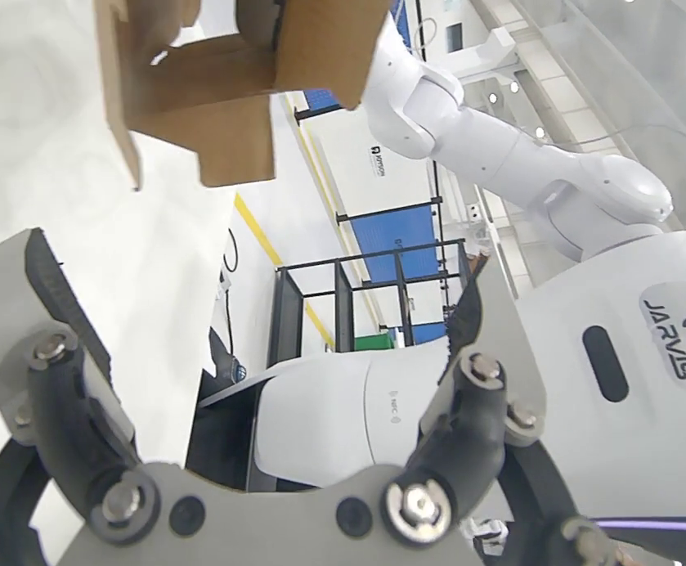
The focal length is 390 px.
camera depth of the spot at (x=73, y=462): 6 cm.
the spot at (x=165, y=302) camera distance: 39 cm.
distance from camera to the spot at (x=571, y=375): 41 cm.
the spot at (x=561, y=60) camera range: 478 cm.
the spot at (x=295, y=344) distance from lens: 240 cm.
